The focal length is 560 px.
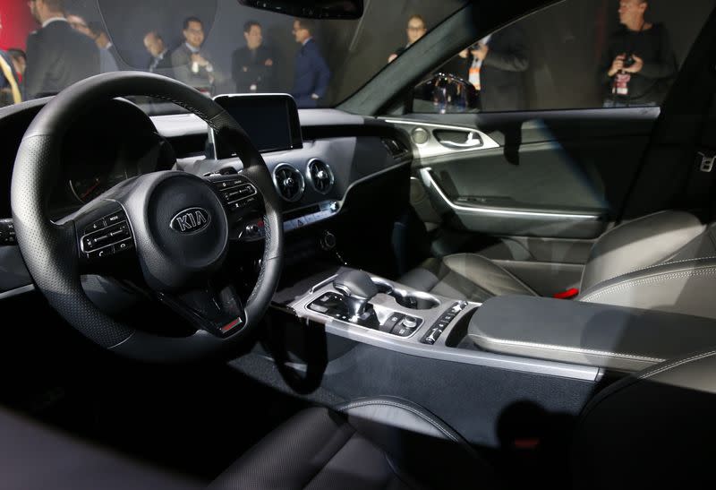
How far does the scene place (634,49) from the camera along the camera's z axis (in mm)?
2979

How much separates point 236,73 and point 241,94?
4.42 meters

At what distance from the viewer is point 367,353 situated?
1.46 m

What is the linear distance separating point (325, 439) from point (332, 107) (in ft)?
6.13

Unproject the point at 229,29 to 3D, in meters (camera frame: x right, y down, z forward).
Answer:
(-1.36, -2.28, 5.88)

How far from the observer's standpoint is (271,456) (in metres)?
1.01

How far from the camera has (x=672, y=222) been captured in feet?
5.30

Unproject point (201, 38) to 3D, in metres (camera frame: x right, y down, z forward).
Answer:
(-1.44, -1.91, 5.12)

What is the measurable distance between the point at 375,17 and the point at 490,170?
4.89m

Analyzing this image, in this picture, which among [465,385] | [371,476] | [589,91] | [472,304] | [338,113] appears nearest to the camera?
[371,476]

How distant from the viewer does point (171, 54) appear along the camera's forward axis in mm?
4219

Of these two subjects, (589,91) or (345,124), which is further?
(589,91)

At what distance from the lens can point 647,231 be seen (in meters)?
1.64

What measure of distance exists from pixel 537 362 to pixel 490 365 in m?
0.10

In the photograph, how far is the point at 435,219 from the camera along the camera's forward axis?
2732 mm

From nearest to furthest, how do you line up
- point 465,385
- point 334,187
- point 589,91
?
1. point 465,385
2. point 334,187
3. point 589,91

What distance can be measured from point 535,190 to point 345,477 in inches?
72.1

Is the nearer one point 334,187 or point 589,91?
point 334,187

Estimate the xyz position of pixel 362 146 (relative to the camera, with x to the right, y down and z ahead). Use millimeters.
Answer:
(21, -415, 2344)

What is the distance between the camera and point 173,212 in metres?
1.06

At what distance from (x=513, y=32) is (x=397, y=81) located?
61 centimetres

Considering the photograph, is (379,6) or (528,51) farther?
(379,6)

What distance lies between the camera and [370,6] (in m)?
6.82
